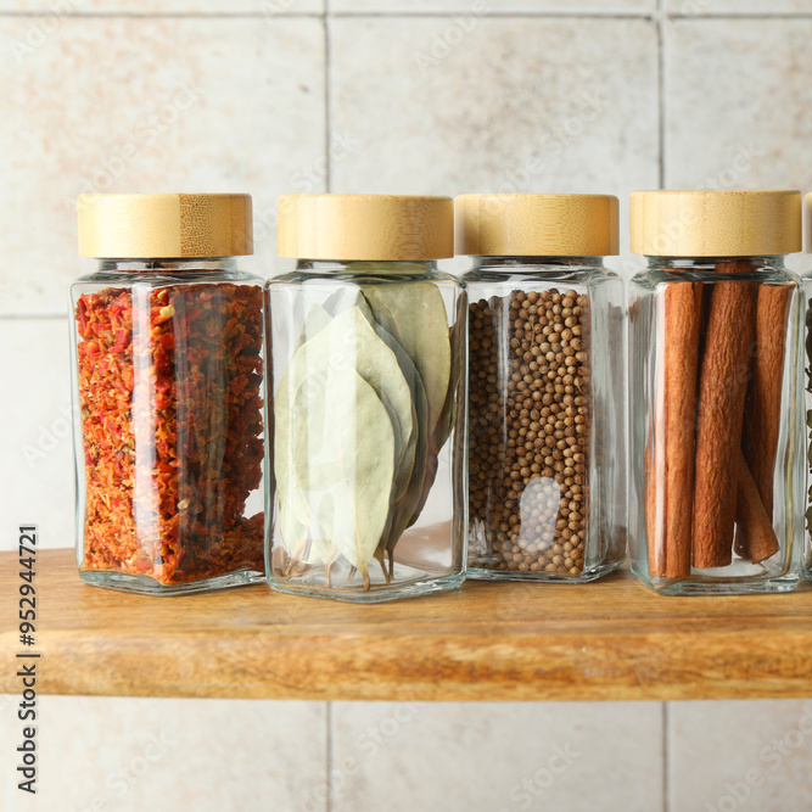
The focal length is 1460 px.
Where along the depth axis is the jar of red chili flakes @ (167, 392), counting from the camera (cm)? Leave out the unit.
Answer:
37.8
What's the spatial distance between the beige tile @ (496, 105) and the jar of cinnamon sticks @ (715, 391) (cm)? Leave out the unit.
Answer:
17.6
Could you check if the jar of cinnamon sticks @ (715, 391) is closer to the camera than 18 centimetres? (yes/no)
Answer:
No.
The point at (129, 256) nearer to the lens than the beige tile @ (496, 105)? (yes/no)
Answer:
Yes.
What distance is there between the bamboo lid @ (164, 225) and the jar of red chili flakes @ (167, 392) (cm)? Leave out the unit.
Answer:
4.3
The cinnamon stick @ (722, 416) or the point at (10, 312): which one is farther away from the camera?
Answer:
point at (10, 312)
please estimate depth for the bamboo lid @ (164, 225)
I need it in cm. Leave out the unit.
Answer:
37.9
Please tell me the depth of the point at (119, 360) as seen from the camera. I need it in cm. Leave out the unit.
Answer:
37.9
